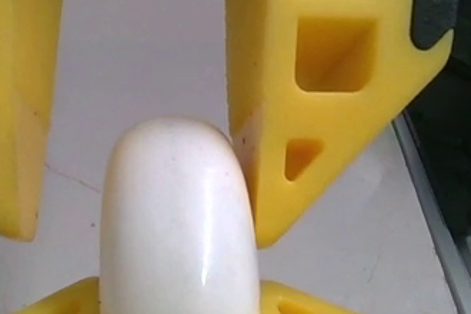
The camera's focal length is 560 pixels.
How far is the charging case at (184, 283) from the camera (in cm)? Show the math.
True size ≈ 1.9 cm
Edges: (99, 286), (258, 281)
Size in the image = √((258 − 99)² + (286 − 281)²) = 159 px
Depth = focal length × true size / size in the image = 560 × 1.9 / 159 = 6.7 cm
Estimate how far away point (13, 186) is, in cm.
7.6
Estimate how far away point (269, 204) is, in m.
0.077
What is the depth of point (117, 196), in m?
0.069
